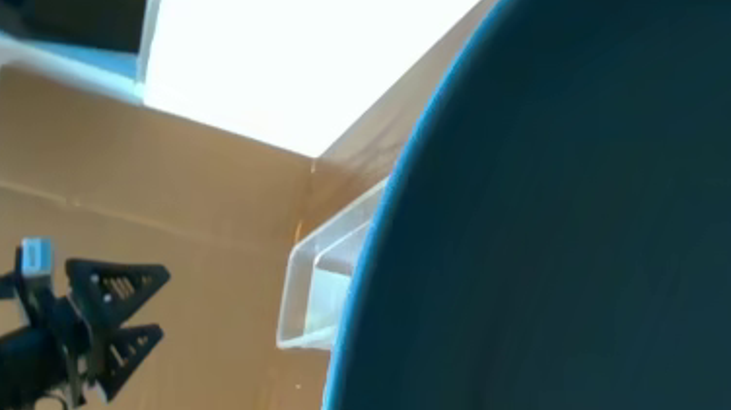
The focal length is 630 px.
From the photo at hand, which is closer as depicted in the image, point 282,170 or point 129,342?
point 129,342

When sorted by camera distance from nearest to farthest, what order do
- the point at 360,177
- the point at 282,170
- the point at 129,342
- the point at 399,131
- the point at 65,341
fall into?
the point at 65,341 → the point at 129,342 → the point at 399,131 → the point at 360,177 → the point at 282,170

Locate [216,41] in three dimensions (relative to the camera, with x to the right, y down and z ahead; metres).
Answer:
(-0.224, -0.245, 0.945)

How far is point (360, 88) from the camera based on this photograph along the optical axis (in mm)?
1004

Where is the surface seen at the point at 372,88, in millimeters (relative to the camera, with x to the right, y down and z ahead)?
(8, -180, 999)

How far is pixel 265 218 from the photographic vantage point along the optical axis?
1.22 meters

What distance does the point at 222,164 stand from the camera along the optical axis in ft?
3.98

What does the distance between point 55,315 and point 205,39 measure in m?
0.60

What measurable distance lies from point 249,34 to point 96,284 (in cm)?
54.5

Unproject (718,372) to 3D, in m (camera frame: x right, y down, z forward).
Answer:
(0.073, 0.035, 0.136)

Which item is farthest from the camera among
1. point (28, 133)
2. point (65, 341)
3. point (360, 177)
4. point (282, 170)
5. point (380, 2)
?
point (282, 170)

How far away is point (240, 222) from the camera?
3.932 feet

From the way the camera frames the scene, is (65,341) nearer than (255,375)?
Yes

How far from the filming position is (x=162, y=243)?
1.13 m

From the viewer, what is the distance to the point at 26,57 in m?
1.11

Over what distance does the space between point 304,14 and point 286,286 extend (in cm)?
36.2

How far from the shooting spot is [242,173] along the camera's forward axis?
1.22 m

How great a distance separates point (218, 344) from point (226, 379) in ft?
0.21

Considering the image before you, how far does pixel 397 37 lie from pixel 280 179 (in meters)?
0.47

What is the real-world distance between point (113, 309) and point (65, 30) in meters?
0.78

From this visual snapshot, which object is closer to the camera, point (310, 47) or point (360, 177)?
point (310, 47)

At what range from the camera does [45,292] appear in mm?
463

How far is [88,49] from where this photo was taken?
1.11m
